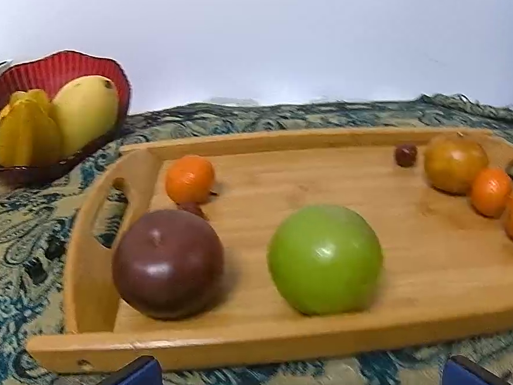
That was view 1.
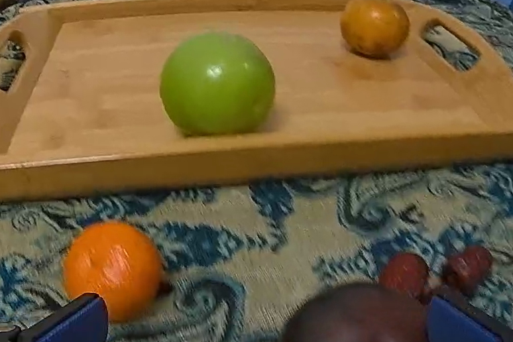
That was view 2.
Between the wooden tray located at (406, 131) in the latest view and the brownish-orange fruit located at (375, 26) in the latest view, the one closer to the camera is the wooden tray.
